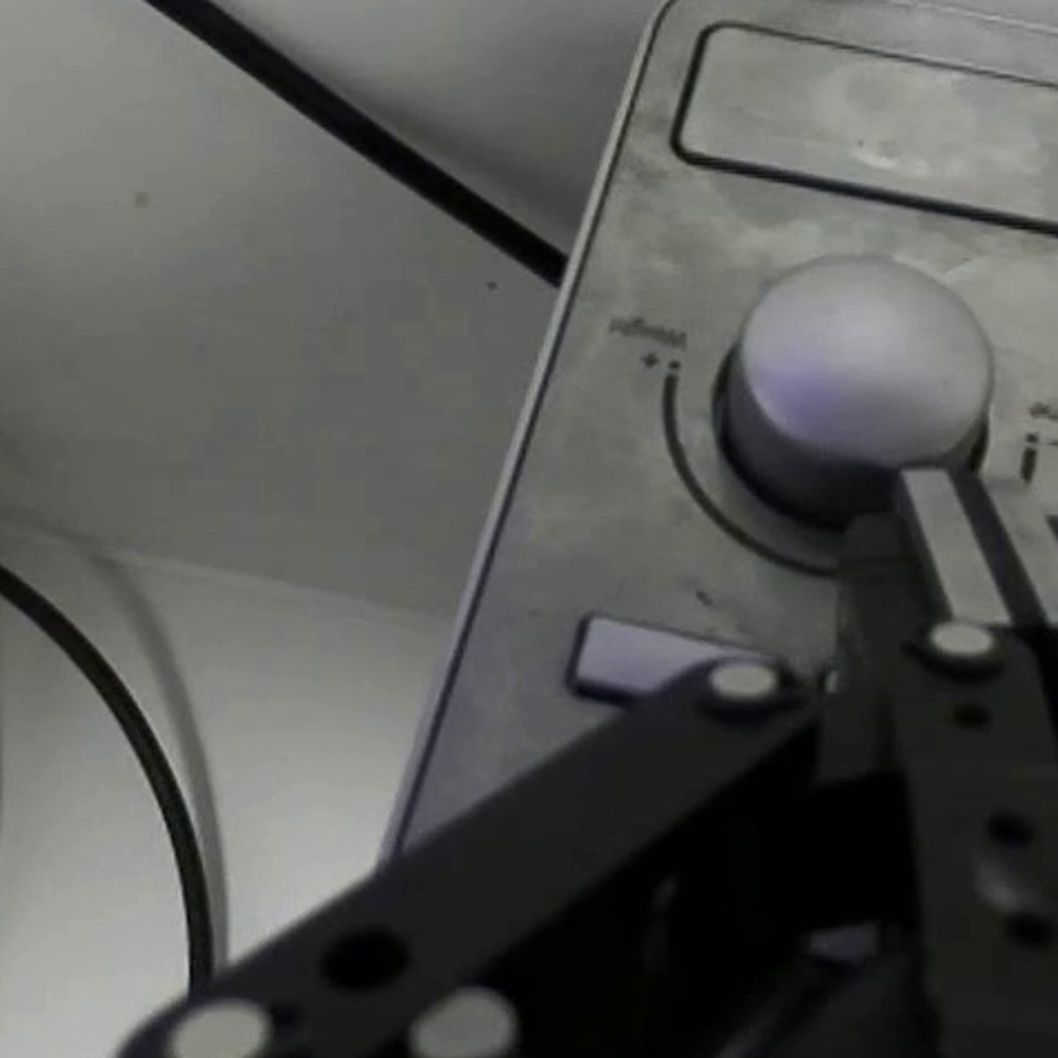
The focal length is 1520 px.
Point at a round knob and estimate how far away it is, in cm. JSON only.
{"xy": [858, 375], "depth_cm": 17.6}
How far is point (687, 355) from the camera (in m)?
0.191
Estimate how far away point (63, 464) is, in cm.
46.2
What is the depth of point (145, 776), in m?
0.471
